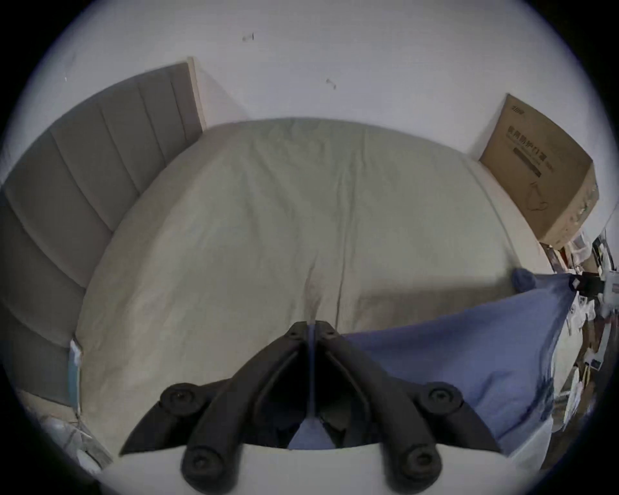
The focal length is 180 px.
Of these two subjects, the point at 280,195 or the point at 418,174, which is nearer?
the point at 280,195

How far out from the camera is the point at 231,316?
21.5cm

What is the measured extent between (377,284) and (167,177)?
23.84 inches

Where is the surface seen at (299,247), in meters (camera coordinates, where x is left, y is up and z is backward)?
(0.016, 0.002, -0.280)

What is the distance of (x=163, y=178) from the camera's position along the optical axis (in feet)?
1.351

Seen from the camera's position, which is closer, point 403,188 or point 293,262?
point 293,262

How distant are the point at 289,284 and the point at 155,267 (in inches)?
9.63

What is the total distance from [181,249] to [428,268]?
42.3cm

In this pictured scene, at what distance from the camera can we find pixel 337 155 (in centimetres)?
45.4

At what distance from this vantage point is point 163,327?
19.3 centimetres

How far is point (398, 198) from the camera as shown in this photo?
1.186ft

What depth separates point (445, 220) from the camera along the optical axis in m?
0.333

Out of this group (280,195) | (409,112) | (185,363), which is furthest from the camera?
(409,112)

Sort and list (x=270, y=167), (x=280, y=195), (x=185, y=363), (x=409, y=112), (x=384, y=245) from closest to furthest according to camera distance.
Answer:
(x=185, y=363), (x=384, y=245), (x=280, y=195), (x=270, y=167), (x=409, y=112)

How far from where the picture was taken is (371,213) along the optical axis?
32.8 centimetres

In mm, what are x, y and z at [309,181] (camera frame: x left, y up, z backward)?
(2, 143, -376)

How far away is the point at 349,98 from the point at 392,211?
2.034 ft

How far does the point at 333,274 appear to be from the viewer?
0.837 feet

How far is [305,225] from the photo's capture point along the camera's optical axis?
0.305 meters

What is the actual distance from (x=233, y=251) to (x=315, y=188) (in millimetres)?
205

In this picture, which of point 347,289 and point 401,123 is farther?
point 401,123

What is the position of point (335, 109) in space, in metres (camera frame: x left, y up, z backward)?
(-0.112, 0.605, -0.642)

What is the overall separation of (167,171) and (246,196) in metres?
0.361
